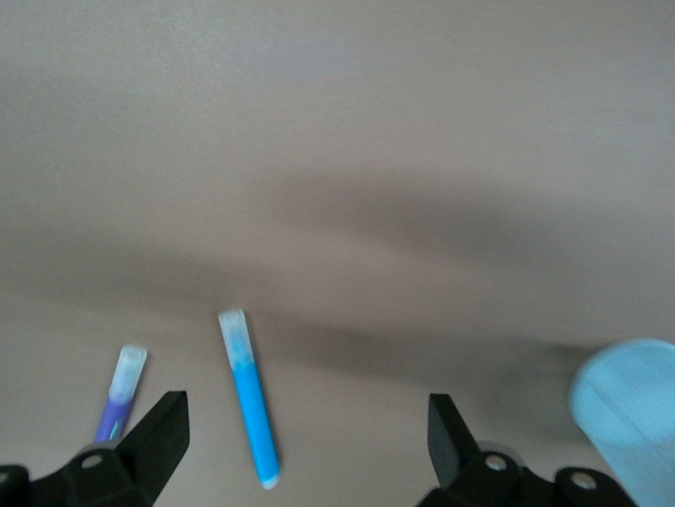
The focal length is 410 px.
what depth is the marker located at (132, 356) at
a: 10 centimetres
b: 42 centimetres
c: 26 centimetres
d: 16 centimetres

c: 26 centimetres

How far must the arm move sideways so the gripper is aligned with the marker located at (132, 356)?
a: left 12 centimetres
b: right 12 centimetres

a: left 12 centimetres

